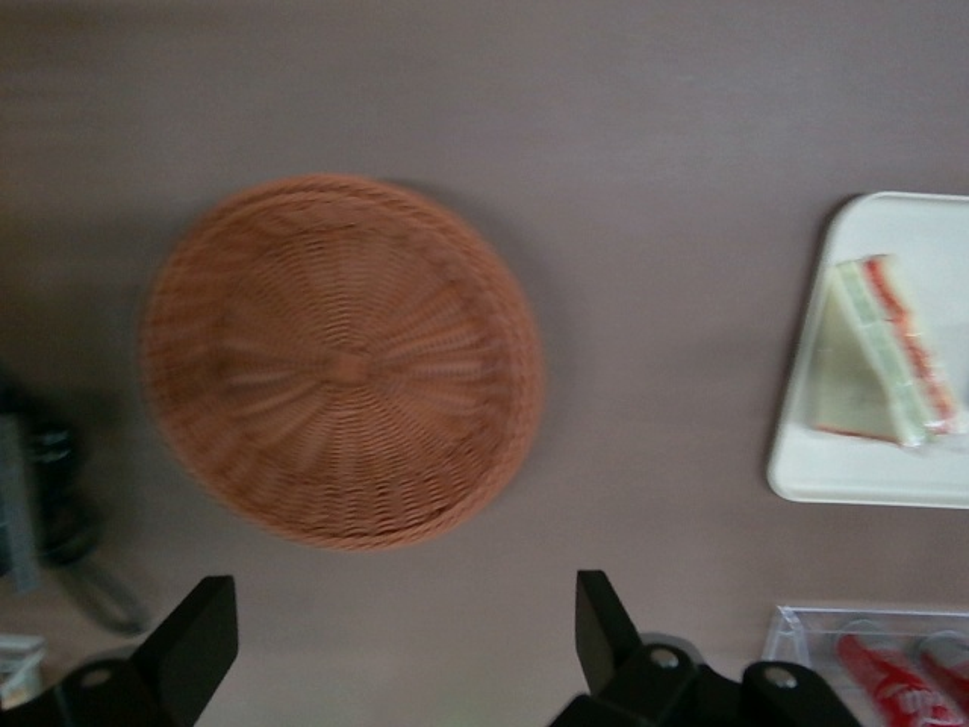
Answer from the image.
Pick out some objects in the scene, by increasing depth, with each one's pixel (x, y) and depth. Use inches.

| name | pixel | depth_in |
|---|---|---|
| white tray | [928, 235] | 17.7 |
| brown wicker basket | [342, 362] | 18.3 |
| wrapped sandwich | [877, 373] | 19.0 |
| red soda can | [903, 697] | 20.3 |
| clear plastic container | [806, 636] | 23.1 |

